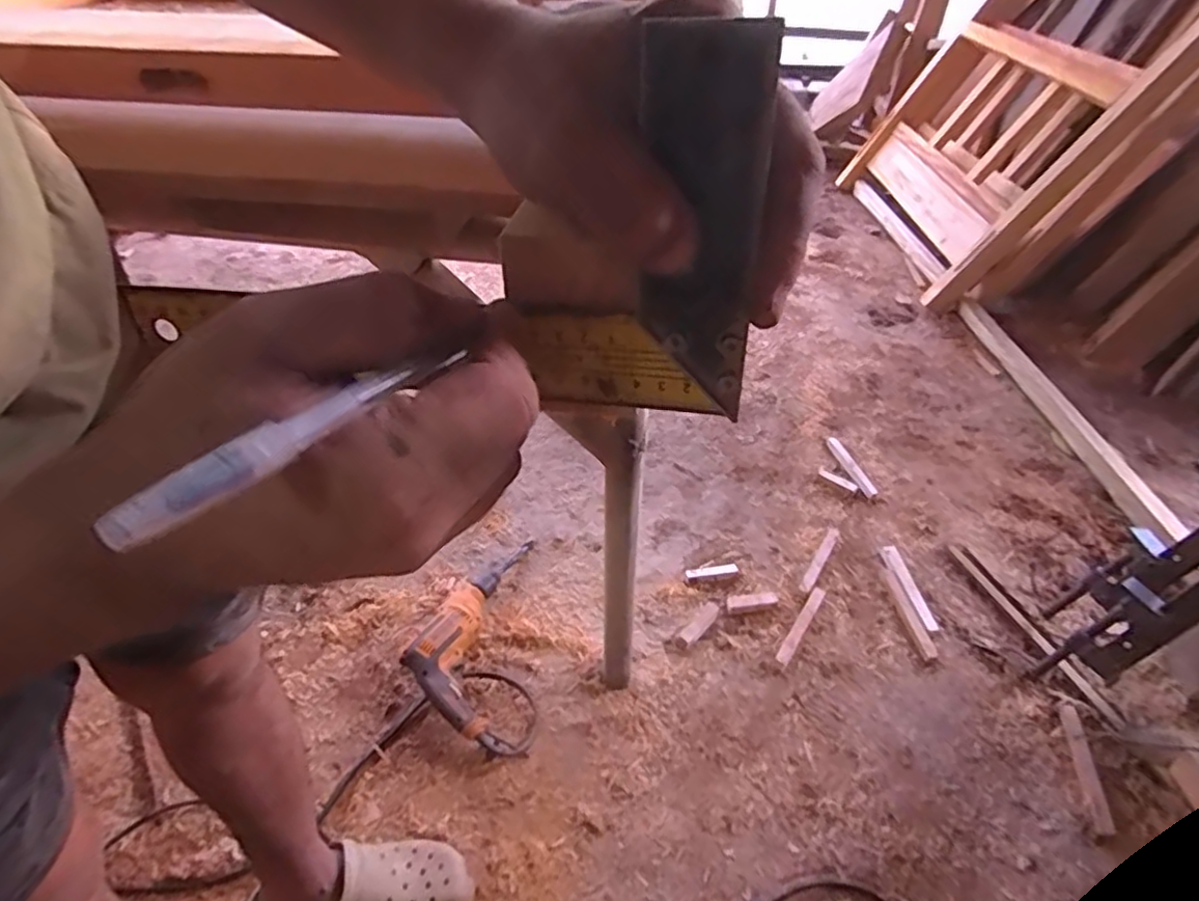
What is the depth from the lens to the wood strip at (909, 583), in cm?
127.8
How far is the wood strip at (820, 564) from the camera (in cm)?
132.1
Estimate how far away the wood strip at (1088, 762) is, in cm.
102.9
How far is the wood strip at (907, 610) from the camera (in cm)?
123.5
